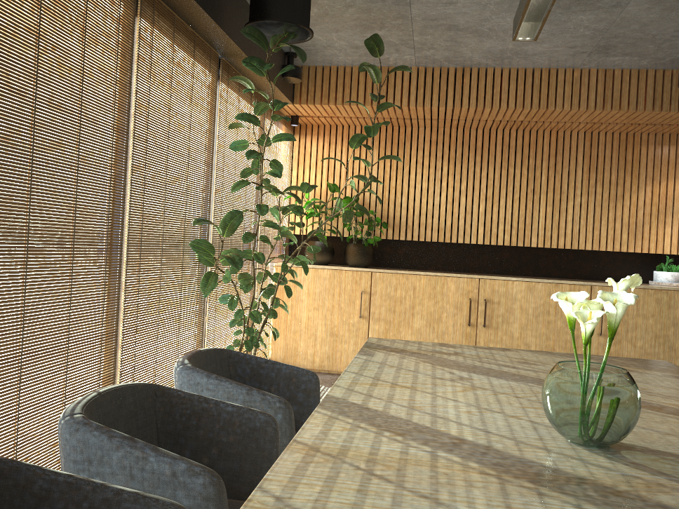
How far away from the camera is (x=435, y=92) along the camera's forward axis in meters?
6.66

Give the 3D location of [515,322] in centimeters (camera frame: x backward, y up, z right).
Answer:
(-706, -77, 200)

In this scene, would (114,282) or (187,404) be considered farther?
(114,282)

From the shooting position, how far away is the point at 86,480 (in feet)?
5.21

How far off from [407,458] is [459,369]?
1.42 meters

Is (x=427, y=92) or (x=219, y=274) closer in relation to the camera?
(x=219, y=274)

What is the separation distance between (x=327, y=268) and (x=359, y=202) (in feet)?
3.53

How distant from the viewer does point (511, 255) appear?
7.85 m

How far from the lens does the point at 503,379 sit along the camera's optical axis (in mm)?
2925

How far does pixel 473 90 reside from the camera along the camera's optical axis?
260 inches

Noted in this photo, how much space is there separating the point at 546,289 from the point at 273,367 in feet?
14.9

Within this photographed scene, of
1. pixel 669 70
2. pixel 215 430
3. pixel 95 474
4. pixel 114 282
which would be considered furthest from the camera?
pixel 669 70

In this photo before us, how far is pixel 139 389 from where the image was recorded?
7.92ft

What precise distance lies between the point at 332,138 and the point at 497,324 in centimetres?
310

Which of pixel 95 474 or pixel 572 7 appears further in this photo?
pixel 572 7

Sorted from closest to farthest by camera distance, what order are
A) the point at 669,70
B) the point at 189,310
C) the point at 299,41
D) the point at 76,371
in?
1. the point at 76,371
2. the point at 299,41
3. the point at 189,310
4. the point at 669,70

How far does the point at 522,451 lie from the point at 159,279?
3095mm

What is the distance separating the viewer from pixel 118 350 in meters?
3.87

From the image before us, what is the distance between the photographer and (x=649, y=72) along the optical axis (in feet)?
20.8

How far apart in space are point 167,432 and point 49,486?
89cm

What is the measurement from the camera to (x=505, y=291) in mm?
7078

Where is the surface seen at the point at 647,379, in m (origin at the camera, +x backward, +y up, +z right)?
(-3.14, -0.63, 1.54)

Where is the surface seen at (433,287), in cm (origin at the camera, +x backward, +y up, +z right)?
(-720, -38, 108)
